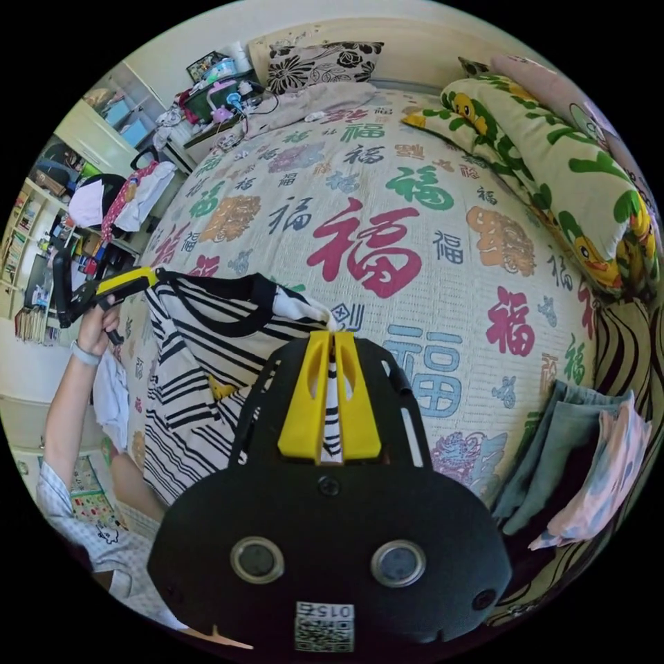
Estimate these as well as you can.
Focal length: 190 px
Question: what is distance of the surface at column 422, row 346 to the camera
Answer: Estimated at 11.3 in.

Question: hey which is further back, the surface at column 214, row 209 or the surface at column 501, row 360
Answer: The surface at column 214, row 209, it's more distant.

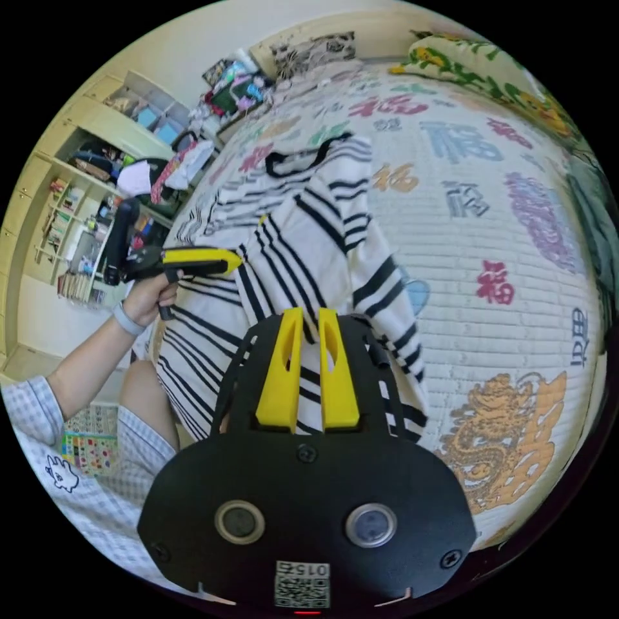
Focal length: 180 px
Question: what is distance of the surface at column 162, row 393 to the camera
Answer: Estimated at 15.3 in.

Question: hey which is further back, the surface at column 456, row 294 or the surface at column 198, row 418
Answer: The surface at column 198, row 418, it's more distant.

